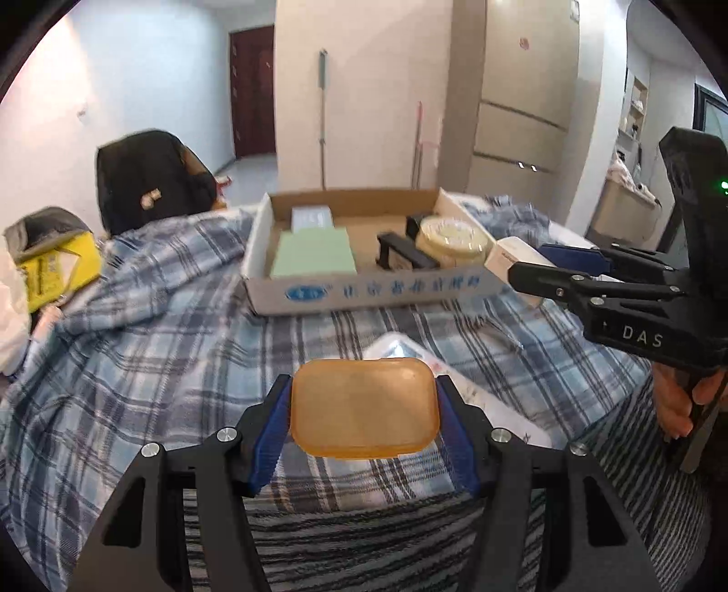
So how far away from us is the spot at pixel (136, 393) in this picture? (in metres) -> 0.162 metres from the camera.
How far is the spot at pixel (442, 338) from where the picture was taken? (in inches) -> 8.8 inches from the camera.
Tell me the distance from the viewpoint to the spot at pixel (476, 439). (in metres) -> It's about 0.070 metres away.
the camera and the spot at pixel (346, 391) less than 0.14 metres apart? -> Yes.
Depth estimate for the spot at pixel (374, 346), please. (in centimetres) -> Looks like 19.7 centimetres.
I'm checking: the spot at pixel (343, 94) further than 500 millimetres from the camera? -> Yes.
